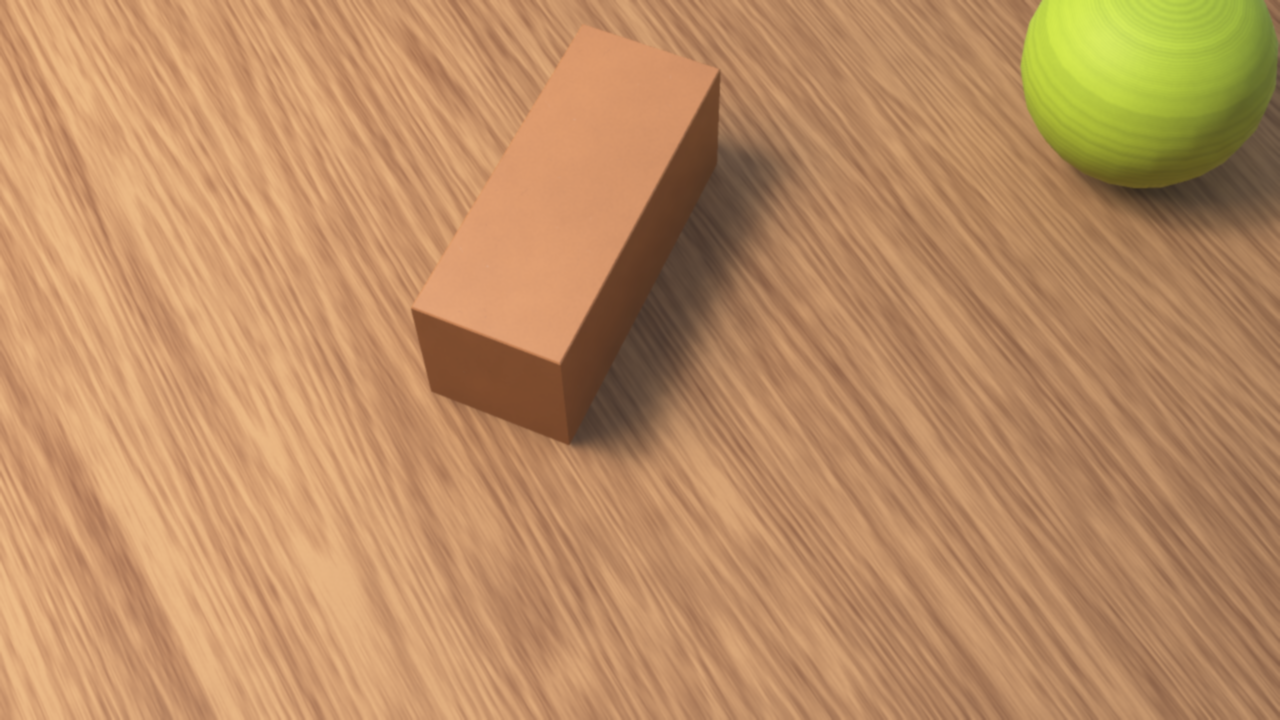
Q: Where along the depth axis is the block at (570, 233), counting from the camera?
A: 461 mm.
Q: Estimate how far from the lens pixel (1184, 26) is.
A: 469 mm.
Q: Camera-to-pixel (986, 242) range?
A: 512 mm.
